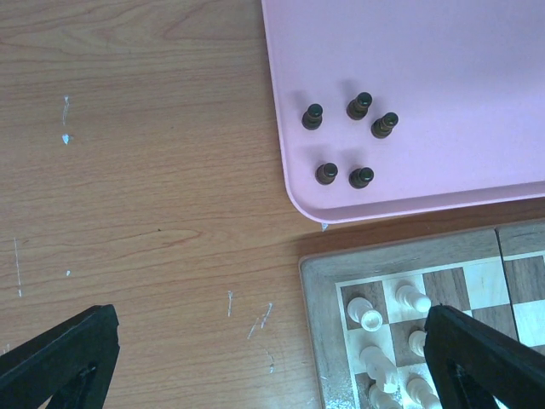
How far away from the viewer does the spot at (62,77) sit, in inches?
It's 10.7 inches away.

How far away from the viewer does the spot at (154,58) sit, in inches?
It's 10.7 inches away.

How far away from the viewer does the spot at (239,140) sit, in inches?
It's 10.5 inches away.

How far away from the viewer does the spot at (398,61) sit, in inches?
It's 10.6 inches away.

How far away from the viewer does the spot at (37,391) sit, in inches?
It's 2.5 inches away.

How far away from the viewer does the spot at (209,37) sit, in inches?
It's 10.7 inches away.

